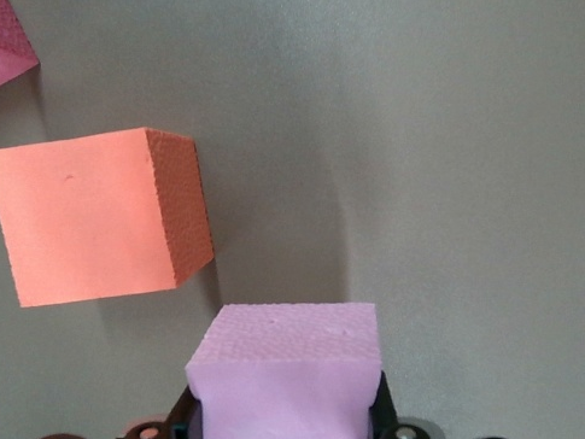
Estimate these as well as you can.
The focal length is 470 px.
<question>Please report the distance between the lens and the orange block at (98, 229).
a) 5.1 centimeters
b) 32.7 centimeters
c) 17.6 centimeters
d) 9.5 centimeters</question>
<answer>c</answer>
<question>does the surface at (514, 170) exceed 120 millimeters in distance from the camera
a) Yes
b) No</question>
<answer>a</answer>
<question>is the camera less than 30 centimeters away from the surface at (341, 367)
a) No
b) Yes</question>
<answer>b</answer>
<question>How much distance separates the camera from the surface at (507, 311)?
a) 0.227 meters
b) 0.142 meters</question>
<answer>a</answer>
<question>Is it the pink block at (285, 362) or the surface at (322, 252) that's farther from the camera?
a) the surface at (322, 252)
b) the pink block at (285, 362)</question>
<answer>a</answer>
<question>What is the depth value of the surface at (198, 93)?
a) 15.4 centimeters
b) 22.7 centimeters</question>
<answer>b</answer>
